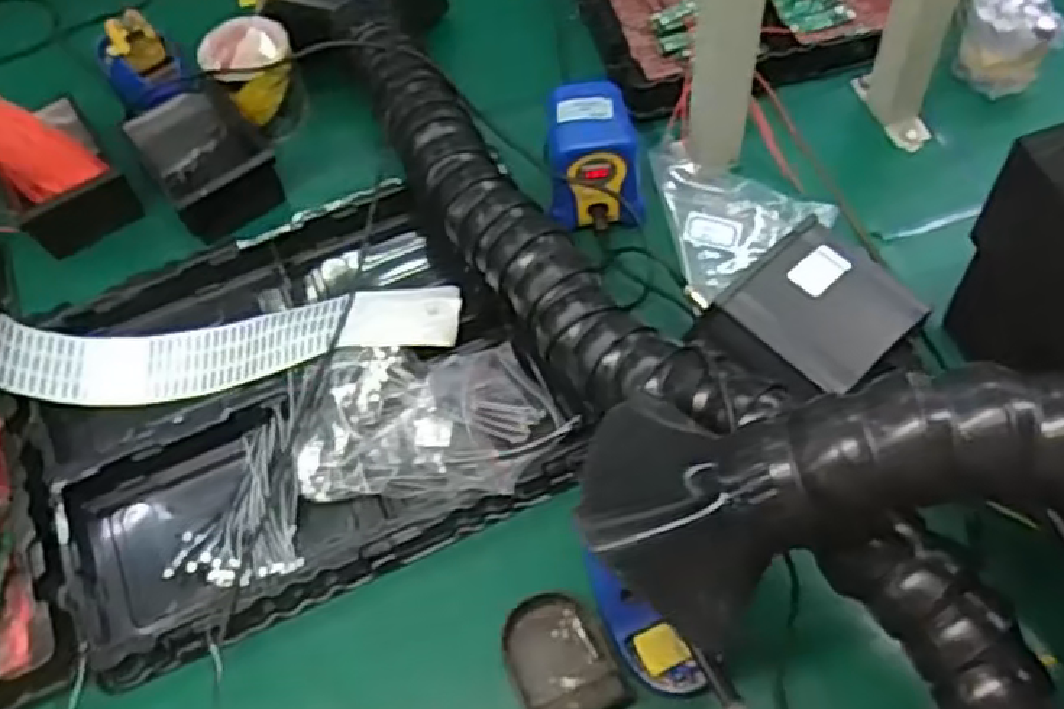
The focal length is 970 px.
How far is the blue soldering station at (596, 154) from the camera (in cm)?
94.0
